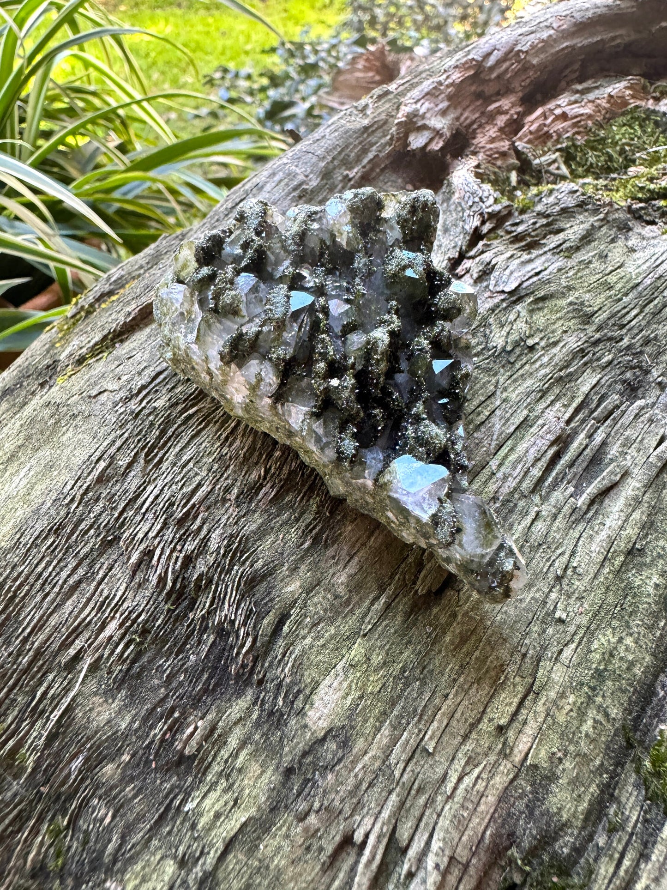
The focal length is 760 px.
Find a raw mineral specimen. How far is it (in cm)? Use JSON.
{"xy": [347, 360], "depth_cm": 12.3}
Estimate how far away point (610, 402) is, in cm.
14.3
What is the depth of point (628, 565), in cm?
12.7
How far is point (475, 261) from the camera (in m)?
0.160
